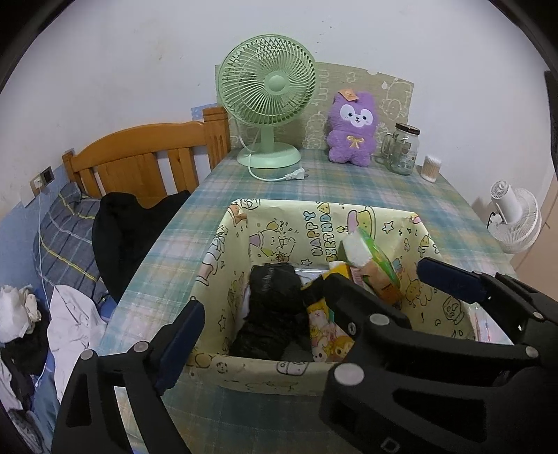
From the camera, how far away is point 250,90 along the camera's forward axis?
0.334 meters

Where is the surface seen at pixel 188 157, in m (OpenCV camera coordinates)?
(-0.317, -0.294, 0.639)

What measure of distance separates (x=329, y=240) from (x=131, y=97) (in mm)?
822

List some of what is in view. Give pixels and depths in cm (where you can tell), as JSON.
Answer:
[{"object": "green fan", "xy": [268, 91], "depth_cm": 33.6}, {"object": "yellow cartoon packet", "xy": [324, 331], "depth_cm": 14.9}, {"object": "green-and-white packet", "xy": [369, 258], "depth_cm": 16.6}, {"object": "purple plush", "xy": [352, 129], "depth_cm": 47.5}, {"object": "glass jar", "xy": [400, 149]}, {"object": "swab holder", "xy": [430, 167], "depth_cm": 48.4}]

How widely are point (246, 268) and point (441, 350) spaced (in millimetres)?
203

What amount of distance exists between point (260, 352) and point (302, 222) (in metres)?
0.125

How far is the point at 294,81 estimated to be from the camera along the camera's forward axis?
0.341m

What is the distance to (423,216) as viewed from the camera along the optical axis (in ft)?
1.200

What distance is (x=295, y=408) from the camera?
148 mm

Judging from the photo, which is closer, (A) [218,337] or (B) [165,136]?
(A) [218,337]

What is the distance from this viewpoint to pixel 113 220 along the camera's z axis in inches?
21.52

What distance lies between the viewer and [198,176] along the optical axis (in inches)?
27.87

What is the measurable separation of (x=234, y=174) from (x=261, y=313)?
38.8 centimetres

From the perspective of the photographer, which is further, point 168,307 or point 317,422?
point 168,307

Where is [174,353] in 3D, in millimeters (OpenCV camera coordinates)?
(-44, 45, 72)

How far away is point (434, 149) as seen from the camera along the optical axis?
1.775ft

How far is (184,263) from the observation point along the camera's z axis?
27.1 centimetres

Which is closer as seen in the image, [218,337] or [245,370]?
[245,370]
